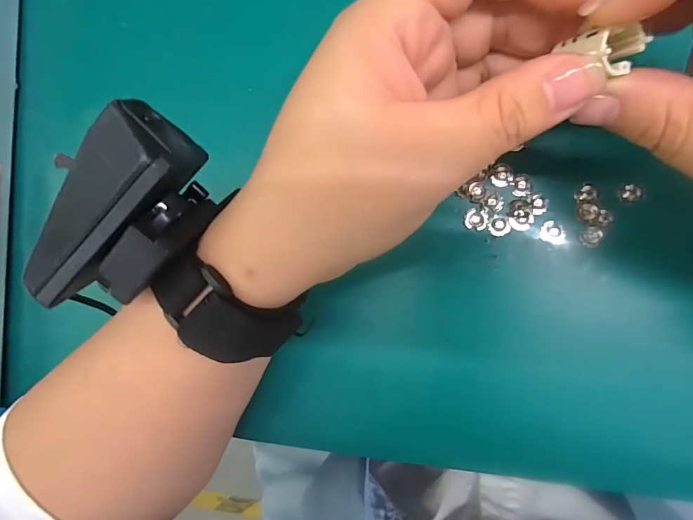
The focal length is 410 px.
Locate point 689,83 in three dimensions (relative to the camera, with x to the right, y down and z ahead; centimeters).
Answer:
(9.1, -4.6, 10.7)

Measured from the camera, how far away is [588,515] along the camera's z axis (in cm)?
24.2

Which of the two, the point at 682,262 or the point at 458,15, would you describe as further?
the point at 682,262

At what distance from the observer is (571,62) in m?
0.110

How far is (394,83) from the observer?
0.113 m

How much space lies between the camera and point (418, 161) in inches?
4.32

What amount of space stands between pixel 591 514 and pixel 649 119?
0.785ft

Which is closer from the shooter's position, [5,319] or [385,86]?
[385,86]

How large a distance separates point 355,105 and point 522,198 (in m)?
0.116

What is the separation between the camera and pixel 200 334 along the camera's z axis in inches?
5.46

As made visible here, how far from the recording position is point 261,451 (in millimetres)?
473

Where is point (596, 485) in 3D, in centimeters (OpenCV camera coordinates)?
(15.7, 14.1, 25.5)

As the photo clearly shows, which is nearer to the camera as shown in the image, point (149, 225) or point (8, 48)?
point (149, 225)

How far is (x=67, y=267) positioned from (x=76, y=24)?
21.8cm

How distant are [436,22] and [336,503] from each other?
23.7 cm

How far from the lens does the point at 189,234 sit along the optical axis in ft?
0.444

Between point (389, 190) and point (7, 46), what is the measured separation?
277 mm

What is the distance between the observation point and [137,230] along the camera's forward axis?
0.397 ft

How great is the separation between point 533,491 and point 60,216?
29.8 centimetres

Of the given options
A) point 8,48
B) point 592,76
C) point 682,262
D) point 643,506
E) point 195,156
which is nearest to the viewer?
point 592,76

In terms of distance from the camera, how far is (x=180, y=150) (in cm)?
12.9

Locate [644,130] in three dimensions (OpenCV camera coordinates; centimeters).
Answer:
(8.4, -3.6, 11.4)

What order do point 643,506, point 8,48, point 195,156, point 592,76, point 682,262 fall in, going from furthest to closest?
point 8,48, point 643,506, point 682,262, point 195,156, point 592,76
